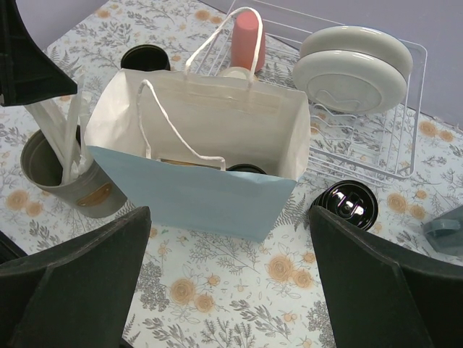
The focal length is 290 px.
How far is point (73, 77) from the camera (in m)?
0.649
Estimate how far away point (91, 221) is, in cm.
51.8
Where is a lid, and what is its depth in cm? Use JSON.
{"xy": [348, 199], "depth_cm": 47.1}
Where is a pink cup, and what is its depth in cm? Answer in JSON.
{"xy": [247, 23], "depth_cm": 54.5}
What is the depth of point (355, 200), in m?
0.471
